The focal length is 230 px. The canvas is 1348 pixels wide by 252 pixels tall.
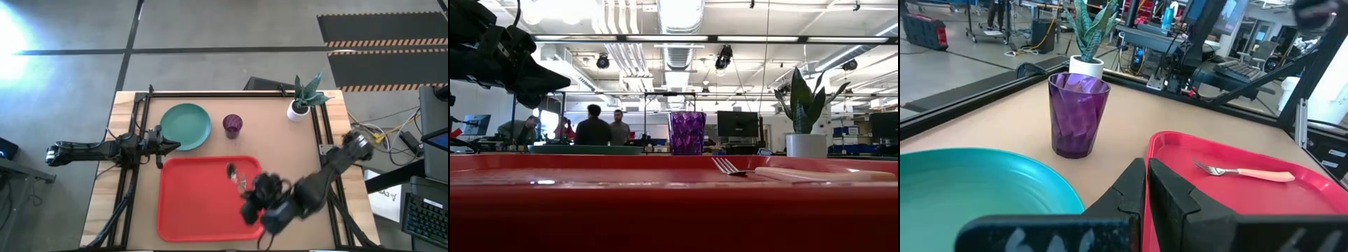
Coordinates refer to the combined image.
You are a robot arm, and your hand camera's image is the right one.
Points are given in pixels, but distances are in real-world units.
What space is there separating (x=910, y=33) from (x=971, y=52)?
0.86 meters

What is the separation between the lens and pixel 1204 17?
617 millimetres

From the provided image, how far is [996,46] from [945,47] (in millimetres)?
843

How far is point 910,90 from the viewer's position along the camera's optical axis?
231.1 centimetres

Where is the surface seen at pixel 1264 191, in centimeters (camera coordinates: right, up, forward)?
(24.4, -11.2, 39.7)

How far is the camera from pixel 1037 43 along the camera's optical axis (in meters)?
4.66

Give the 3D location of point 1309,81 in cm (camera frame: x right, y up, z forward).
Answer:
(53.0, 13.5, 64.9)

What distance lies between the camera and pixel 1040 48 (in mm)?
4666

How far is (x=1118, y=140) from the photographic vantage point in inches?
17.71

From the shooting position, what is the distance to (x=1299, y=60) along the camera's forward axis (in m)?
0.65

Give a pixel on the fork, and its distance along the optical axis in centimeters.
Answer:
(1238, 172), 42.1 centimeters

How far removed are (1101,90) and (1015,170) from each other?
17.0 cm

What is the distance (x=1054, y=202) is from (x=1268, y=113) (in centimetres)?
77.0

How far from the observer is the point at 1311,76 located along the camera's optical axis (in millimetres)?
642

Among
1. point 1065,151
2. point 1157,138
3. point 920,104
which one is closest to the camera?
point 1065,151

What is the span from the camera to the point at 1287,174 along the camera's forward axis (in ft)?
1.44

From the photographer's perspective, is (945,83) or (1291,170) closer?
(1291,170)

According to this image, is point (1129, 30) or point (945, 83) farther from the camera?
point (945, 83)
